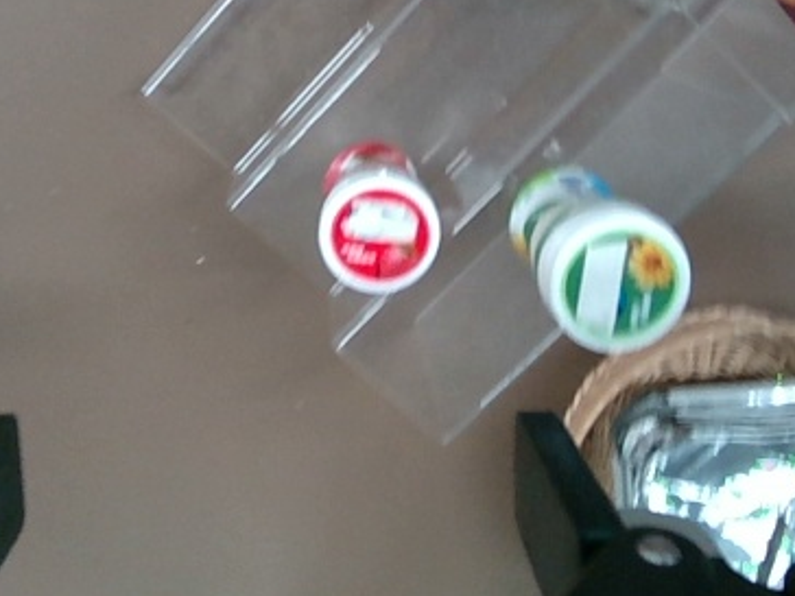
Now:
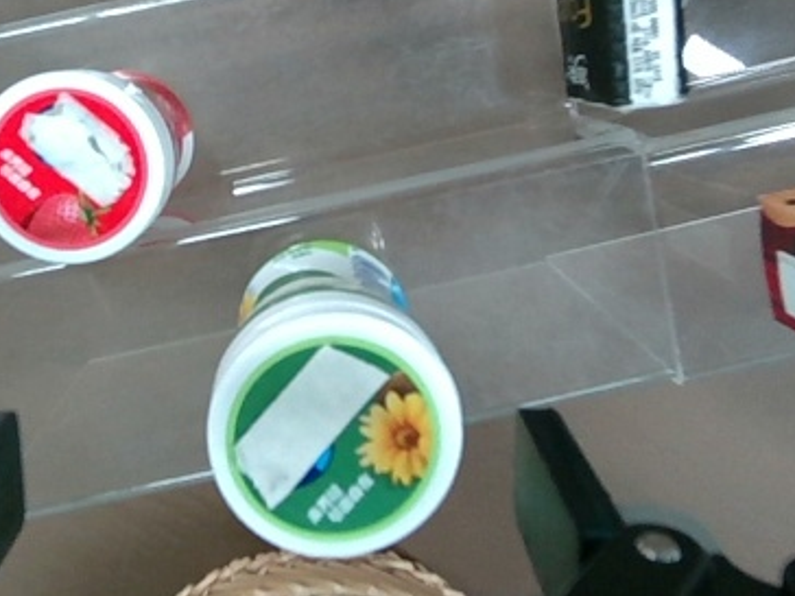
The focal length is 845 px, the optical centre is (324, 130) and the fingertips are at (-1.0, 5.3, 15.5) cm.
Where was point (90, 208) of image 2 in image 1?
[405, 248]
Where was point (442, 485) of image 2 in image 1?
[685, 271]
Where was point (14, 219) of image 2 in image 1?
[370, 279]
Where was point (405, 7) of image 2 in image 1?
[479, 0]
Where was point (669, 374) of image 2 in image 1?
[781, 121]
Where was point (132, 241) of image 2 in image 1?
[436, 250]
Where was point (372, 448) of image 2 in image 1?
[641, 279]
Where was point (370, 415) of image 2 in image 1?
[630, 266]
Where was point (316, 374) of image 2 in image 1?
[592, 265]
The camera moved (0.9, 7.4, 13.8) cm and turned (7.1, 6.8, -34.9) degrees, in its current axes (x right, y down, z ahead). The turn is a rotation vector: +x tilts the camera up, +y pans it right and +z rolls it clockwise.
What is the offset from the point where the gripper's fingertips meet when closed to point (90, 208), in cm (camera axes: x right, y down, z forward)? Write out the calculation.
Same point in image 1: (405, 248)
Lens distortion: small
Corrected for the turn = (405, 248) rotated by (-7.1, -6.8, 34.9) degrees = (195, 347)
Shift in y = 347 − 208 = 139 px
Pixels from centre = 347 − 130 = 217 px
Depth = (focal length × move down − pixels from centre × move ahead) ÷ shift = (845 × 7.4 − 217 × 13.8) ÷ 139 = (6253 − 2994.6) ÷ 139 = 3258.4 ÷ 139 = 23.4 cm
Right of the camera = (x − centre x) × depth ÷ focal length = (90 − 324) × 23.4 ÷ 845 = -6.5 cm
Down from the camera = (y − centre y) × depth ÷ focal length = (208 − 130) × 23.4 ÷ 845 = 2.2 cm
Offset = (right, down, depth) − fingertips = (-6.5, 2.2, 23.4) − (-1.0, 5.3, 15.5) = (-5.5, -3.1, 7.9) cm
Between the fingers? no
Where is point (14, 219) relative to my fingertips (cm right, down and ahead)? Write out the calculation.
Same point in image 1: (370, 279)
Lens distortion: small
Corrected for the turn = (370, 279) rotated by (-7.1, -6.8, 34.9) degrees = (147, 354)
Shift in y = 354 − 219 = 135 px
Pixels from centre = 354 − 130 = 224 px
Depth = (focal length × move down − pixels from centre × move ahead) ÷ shift = (845 × 7.4 − 224 × 13.8) ÷ 135 = (6253 − 3091.2) ÷ 135 = 3161.8 ÷ 135 = 23.4 cm
Right of the camera = (x − centre x) × depth ÷ focal length = (14 − 324) × 23.4 ÷ 845 = -8.6 cm
Down from the camera = (y − centre y) × depth ÷ focal length = (219 − 130) × 23.4 ÷ 845 = 2.5 cm
Offset = (right, down, depth) − fingertips = (-8.6, 2.5, 23.4) − (-1.0, 5.3, 15.5) = (-7.6, -2.8, 7.9) cm
Between the fingers? no
